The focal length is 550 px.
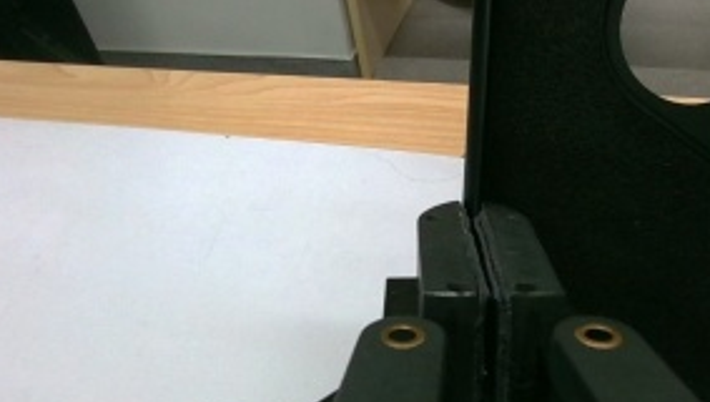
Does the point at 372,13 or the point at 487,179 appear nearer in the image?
the point at 487,179

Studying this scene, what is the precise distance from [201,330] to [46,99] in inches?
11.51

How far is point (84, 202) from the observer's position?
0.960 ft

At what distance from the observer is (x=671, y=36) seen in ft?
4.817

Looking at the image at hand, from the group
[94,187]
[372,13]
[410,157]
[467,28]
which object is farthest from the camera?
[467,28]

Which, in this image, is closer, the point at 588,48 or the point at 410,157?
the point at 588,48

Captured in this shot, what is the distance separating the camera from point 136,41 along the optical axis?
168.0cm

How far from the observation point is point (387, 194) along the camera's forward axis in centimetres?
25.6

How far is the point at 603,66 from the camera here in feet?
0.317

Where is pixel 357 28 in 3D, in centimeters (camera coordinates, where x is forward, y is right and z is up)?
(143.6, 1.1, 44.5)

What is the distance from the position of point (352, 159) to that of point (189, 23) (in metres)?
1.447

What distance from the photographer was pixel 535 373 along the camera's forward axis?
0.071 m

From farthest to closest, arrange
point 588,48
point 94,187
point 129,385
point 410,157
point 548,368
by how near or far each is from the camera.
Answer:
point 94,187, point 410,157, point 129,385, point 588,48, point 548,368

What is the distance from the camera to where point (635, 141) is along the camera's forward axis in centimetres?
9.8

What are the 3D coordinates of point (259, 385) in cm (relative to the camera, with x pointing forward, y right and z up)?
(19.5, -3.3, -6.5)

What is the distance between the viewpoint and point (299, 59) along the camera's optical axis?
1.542 metres

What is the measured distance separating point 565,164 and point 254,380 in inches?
5.59

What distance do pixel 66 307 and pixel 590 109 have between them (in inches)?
8.88

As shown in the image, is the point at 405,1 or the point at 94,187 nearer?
the point at 94,187

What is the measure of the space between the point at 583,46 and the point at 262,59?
1.559 metres

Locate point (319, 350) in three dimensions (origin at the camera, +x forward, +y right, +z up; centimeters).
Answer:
(20.1, -1.2, -5.5)

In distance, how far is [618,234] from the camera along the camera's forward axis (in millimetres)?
102

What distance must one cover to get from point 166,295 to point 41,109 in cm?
25.1
